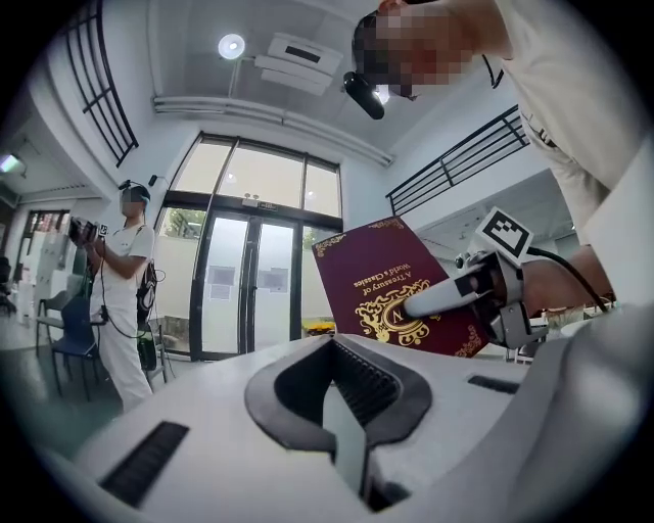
Can you tell me which is farther away, the surface at <190, 308> or the book at pixel <394, 296>? Answer: the surface at <190, 308>
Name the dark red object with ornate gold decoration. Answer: a hardcover book
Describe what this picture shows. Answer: A person leaning in from the right holds a dark red book with a hand-held gripper in a bright, high-ceilinged room with glass doors, while another person in white stands on the left holding a device.
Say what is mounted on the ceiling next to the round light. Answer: A white rectangular unit that looks like an air conditioner is mounted on the ceiling next to the round light.
